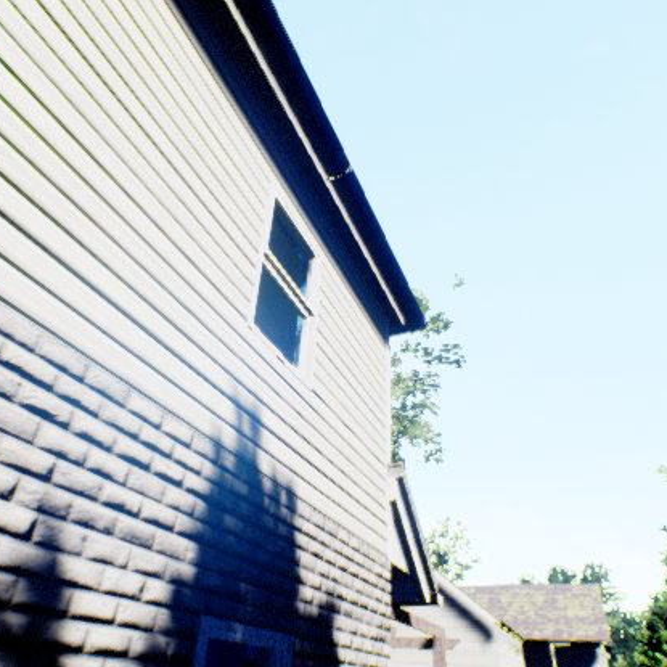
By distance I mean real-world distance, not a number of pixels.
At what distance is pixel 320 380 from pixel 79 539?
2.86 metres

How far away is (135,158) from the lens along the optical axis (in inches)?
118

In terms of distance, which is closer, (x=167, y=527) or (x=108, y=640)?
(x=108, y=640)

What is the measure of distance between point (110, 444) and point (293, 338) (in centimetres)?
533

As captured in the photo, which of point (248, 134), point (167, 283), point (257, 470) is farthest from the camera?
point (248, 134)

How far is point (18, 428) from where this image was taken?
6.31ft

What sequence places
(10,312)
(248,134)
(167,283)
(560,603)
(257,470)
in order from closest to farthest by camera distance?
1. (10,312)
2. (167,283)
3. (257,470)
4. (248,134)
5. (560,603)

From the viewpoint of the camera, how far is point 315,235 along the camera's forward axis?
538 cm

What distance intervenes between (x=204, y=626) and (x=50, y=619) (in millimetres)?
949

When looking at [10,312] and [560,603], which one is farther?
[560,603]

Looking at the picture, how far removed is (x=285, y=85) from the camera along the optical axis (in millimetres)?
4683

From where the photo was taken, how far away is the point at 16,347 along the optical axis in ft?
6.58

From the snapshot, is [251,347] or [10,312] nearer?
[10,312]

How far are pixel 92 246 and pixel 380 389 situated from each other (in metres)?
4.32

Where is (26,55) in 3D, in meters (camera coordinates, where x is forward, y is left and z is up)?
(2.43, 1.41, 1.26)

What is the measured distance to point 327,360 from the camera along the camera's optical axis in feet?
16.2

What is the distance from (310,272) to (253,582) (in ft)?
10.1

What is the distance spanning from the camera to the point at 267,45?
4427 mm

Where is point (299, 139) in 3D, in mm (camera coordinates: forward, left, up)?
(5101, 344, 1824)

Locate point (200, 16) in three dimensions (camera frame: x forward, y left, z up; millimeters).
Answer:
(4095, 1023, 2359)

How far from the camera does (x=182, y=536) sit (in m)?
2.60

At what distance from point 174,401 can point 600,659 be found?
4200cm

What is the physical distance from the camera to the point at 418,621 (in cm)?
671
